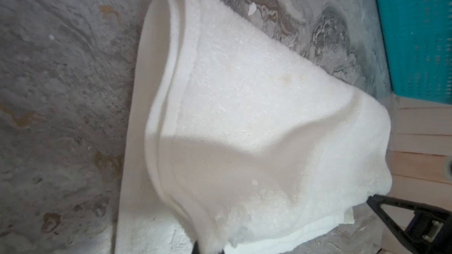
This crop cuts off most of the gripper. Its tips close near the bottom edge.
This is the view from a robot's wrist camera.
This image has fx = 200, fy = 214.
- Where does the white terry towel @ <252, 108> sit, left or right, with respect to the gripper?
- Right.
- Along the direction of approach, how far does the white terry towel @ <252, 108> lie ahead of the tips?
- 74 mm.
